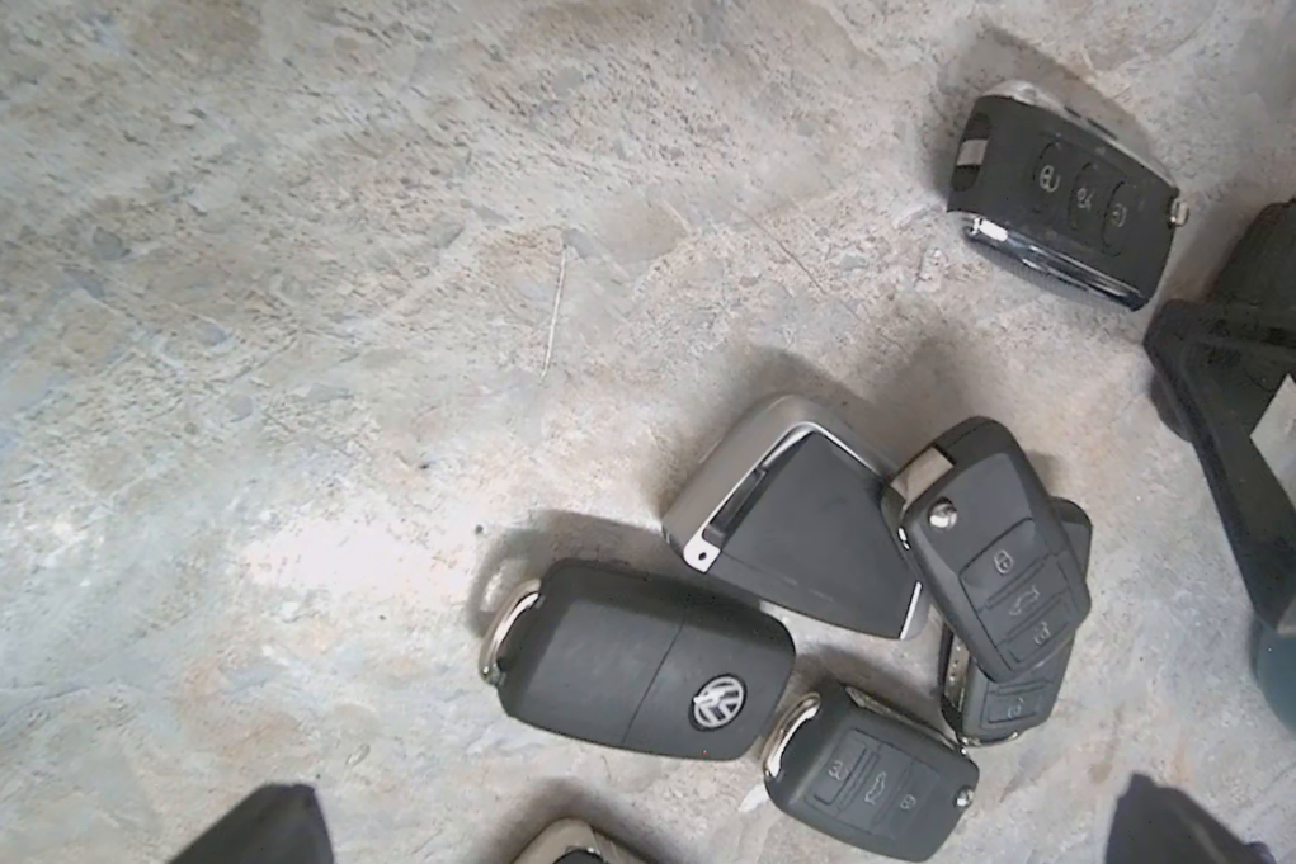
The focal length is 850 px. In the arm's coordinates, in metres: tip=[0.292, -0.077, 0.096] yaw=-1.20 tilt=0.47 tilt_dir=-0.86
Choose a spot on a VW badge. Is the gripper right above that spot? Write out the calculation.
VW badge: pixel (719, 706)
Where the gripper would land: (535, 480)
Error right in the picture ≈ 0.032 m
Error up in the picture ≈ -0.051 m
Picture right, in the arm's axes = (cos(yaw), sin(yaw)) = (cos(-1.20), sin(-1.20)) = (0.362, -0.932)
Picture up, in the arm's axes = (-sin(yaw), cos(yaw)) = (0.932, 0.362)
Move = error right × picture right + error up × picture up = 0.032 × (0.362, -0.932) + (-0.051) × (0.932, 0.362) = (-0.036, -0.048) m
Goal = tip + move = (0.292, -0.077) + (-0.036, -0.048) = (0.256, -0.125) m
Distance to move = √((-0.036)² + (-0.048)²) = 0.060 m
Lined up (within 0.02 m)? 0.060 ≥ 0.02, so no
